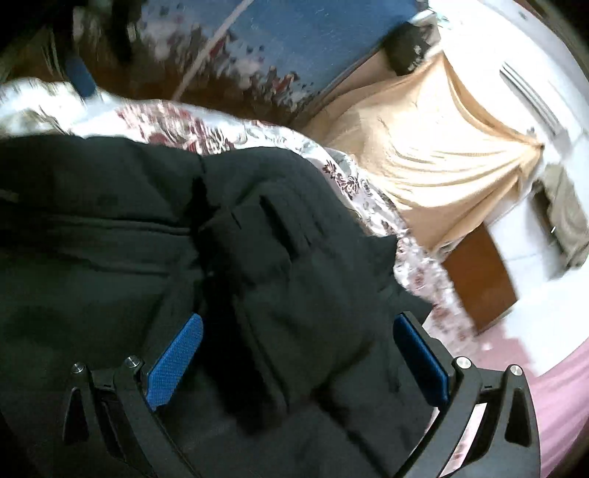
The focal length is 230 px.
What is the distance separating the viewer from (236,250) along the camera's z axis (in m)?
0.143

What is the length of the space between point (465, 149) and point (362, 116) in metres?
0.729

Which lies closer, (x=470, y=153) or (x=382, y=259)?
(x=382, y=259)

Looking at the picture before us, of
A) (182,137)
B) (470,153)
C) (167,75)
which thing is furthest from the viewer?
(470,153)

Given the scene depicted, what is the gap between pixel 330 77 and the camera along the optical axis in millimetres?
916

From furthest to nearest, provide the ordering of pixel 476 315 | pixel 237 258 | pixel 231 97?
pixel 476 315, pixel 231 97, pixel 237 258

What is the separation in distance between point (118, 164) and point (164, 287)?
3.89 inches

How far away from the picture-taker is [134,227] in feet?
0.427

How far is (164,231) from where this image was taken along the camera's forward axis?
15.3cm

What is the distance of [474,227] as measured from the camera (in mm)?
1188

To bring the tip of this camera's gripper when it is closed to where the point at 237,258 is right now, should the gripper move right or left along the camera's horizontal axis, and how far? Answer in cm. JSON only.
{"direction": "left", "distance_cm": 3.7}

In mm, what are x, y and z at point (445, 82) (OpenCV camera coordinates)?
(1077, -1192, 1001)

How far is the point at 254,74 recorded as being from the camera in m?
0.700

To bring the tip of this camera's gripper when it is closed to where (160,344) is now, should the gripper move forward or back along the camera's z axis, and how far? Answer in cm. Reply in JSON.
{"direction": "back", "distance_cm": 6.1}

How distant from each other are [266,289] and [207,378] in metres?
0.070

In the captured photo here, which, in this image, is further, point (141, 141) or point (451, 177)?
point (451, 177)

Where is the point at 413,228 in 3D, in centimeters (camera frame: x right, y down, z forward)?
(68.4, -12.5, 118.2)

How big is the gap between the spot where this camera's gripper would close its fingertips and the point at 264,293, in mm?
25

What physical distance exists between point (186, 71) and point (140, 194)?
749 mm

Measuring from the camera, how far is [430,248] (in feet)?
4.522

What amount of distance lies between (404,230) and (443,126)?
3.109 feet

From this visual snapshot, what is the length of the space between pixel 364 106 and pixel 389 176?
0.441 metres

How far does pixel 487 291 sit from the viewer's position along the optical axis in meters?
1.186

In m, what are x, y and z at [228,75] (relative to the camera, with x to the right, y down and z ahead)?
(-0.249, -0.661, 0.641)

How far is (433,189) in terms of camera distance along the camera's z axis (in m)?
1.068

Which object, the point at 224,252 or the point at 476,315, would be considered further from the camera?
the point at 476,315

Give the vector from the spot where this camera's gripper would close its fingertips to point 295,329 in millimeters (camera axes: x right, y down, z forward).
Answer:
(0, 13, 7)
